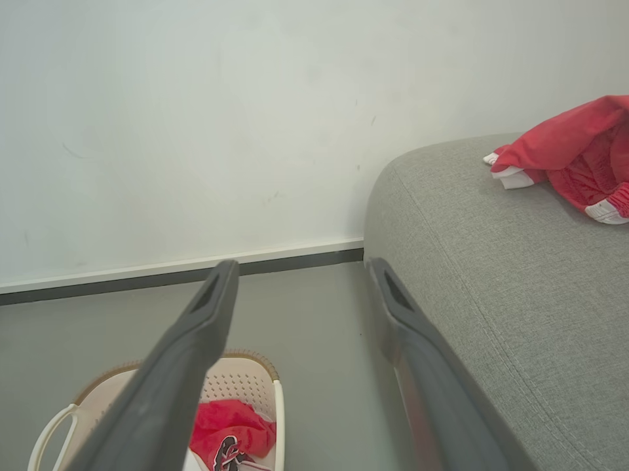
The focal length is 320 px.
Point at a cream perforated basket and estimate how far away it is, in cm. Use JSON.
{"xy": [242, 378], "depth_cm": 52.0}
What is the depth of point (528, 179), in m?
0.36
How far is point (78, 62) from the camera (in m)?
0.53
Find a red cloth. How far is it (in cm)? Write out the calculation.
Location: (611, 149)
Edges: (595, 203), (613, 95)
Apparent span = √((613 - 595)² + (203 - 95)²) = 109 px
Actual span ≈ 9.6 cm
Depth = focal length × actual span / apparent span = 320 × 9.6 / 109 = 28.2 cm
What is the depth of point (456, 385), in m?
0.07
